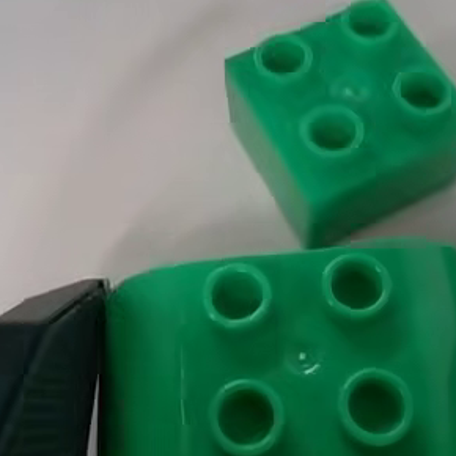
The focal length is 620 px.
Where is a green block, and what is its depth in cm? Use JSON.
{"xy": [354, 126], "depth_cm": 10.1}
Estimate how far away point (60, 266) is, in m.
0.121
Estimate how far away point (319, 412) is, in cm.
7.9
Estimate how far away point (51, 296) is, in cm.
8.9
